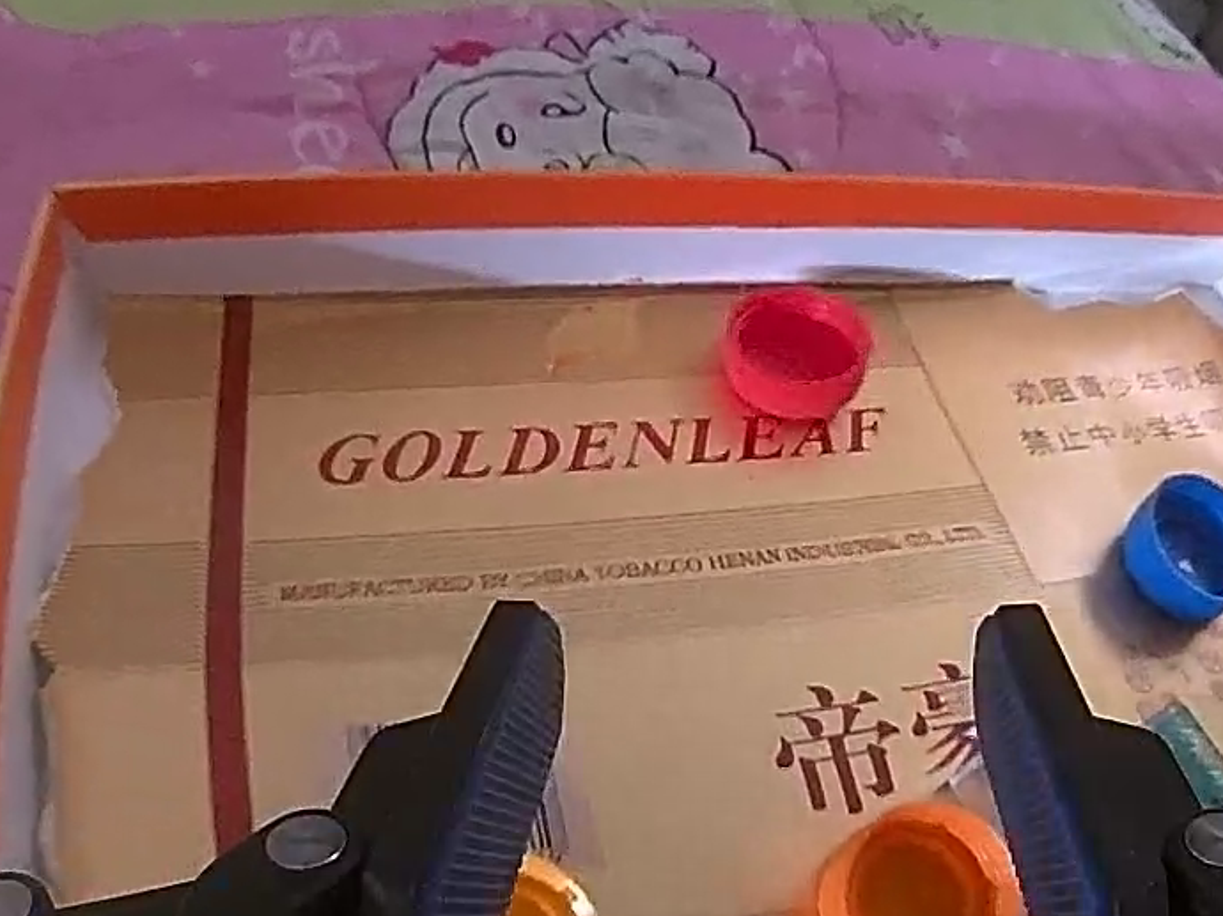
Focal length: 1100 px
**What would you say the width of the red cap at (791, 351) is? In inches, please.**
1.3

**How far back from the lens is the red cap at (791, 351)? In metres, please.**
0.234

